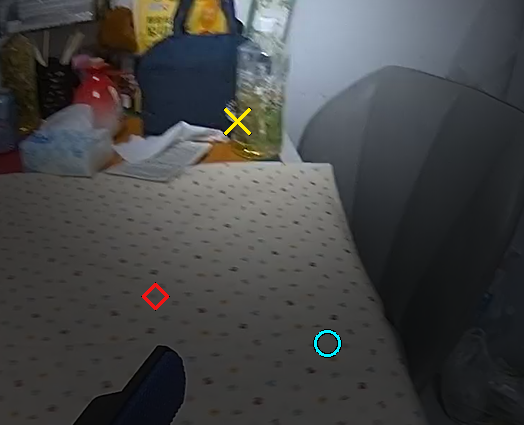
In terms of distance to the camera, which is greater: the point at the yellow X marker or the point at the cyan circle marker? the point at the yellow X marker
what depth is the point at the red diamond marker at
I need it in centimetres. about 44.1 cm
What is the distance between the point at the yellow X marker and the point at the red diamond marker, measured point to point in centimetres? about 38.1 cm
